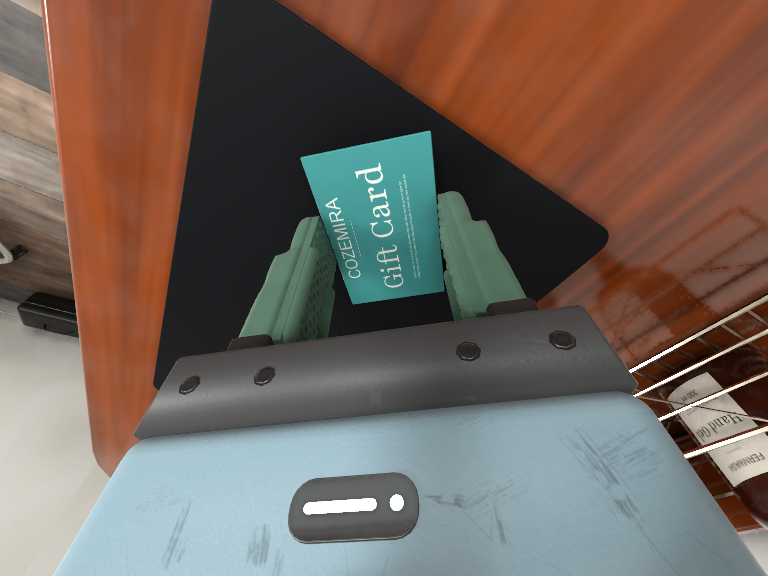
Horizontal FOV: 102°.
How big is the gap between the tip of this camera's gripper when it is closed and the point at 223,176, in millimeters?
87

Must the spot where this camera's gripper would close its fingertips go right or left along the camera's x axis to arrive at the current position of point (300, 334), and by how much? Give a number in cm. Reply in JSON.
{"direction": "left", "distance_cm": 2.7}

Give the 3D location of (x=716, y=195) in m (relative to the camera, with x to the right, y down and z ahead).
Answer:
(0.184, -0.051, 0.171)

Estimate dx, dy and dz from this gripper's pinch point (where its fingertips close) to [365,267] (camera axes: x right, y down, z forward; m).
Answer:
(-0.009, 0.017, 0.013)

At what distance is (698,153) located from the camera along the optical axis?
6.14 inches

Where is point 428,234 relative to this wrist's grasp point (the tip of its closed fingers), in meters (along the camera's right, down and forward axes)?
(0.022, 0.002, 0.000)

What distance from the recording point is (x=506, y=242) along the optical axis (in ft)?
0.607

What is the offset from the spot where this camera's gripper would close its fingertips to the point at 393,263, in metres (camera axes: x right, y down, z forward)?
(0.005, 0.015, 0.012)

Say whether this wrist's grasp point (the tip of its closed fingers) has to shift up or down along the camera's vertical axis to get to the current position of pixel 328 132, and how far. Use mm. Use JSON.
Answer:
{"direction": "up", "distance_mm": 45}

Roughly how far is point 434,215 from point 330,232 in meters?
0.050

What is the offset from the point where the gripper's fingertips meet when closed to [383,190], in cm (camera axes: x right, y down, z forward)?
(0.0, -1.5, -1.5)

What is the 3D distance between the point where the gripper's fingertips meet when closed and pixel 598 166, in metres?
0.117

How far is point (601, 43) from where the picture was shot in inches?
5.01

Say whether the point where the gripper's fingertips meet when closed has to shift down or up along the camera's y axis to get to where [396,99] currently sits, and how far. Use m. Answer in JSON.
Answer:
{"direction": "up", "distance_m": 0.055}

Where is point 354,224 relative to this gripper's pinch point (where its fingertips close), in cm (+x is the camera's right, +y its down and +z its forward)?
(-1.4, -0.2, -0.4)

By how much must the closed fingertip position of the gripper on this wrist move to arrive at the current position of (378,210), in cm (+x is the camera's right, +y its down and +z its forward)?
(-0.2, -0.8, -0.8)

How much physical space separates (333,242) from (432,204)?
51mm

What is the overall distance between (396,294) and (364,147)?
0.081 metres

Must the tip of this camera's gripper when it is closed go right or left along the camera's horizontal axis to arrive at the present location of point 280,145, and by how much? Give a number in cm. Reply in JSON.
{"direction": "left", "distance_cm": 4.9}

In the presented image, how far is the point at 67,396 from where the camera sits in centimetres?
132.6
